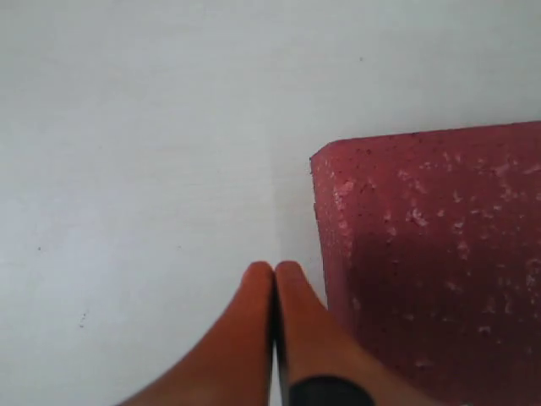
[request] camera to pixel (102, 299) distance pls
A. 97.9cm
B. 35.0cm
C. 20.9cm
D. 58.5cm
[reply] C
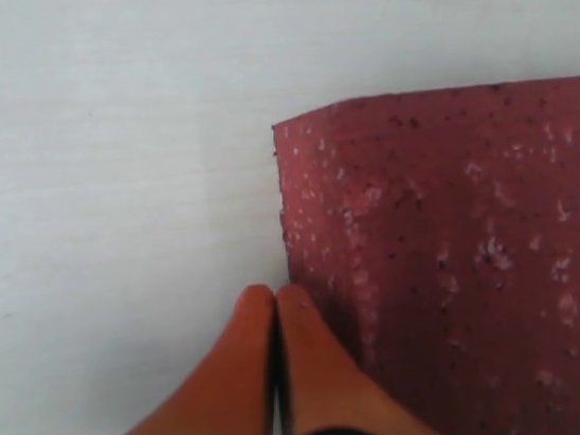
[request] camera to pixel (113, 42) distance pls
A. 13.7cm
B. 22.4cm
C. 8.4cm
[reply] A
